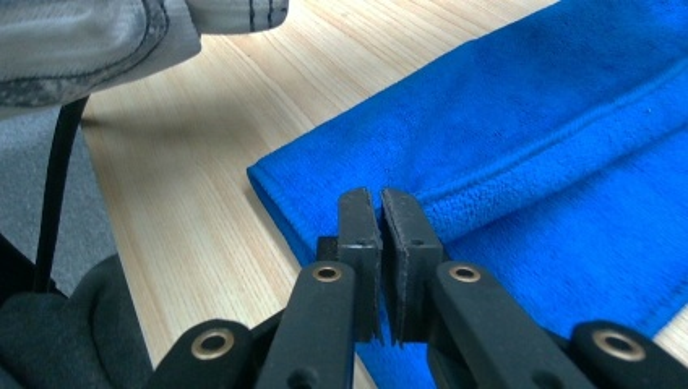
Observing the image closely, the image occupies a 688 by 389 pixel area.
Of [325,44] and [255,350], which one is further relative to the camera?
[325,44]

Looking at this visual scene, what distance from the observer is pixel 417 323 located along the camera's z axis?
7.8 centimetres

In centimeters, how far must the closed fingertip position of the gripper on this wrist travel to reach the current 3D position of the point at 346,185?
5.6

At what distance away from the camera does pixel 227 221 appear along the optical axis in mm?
172

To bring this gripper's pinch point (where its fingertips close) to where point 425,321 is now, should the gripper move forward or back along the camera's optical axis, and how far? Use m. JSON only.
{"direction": "back", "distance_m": 0.037}

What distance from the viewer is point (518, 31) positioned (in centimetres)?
22.6

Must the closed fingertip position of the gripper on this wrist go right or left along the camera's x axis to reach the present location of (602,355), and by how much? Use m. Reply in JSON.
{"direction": "right", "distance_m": 0.029}

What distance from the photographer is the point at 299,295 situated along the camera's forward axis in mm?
63

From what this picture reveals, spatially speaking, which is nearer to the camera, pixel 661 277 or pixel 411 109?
pixel 661 277

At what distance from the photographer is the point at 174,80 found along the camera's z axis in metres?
0.242

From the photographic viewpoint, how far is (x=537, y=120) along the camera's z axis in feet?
0.606

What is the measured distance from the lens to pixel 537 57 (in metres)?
0.213

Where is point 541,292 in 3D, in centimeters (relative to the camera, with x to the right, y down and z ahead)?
(7.3, 3.6, 12.9)

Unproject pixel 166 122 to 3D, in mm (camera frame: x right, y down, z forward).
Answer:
(-110, -45, 218)

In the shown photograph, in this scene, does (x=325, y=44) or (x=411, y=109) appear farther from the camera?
(x=325, y=44)

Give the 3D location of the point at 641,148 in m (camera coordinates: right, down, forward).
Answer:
(0.146, -0.022, 0.171)

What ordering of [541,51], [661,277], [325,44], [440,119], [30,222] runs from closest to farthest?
[661,277] < [440,119] < [541,51] < [325,44] < [30,222]

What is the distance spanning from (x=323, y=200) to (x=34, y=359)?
17.5 cm

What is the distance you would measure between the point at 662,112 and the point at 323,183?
165mm

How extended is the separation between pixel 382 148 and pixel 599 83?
0.430ft

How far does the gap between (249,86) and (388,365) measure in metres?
0.190

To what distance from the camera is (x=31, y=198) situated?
3.464 feet

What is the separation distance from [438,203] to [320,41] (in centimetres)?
16.9

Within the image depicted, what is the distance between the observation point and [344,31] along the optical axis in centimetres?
25.7

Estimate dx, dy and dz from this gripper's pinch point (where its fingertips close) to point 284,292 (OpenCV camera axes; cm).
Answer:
(-3.4, 3.5, 3.7)

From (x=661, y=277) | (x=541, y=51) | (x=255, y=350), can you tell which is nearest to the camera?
(x=255, y=350)
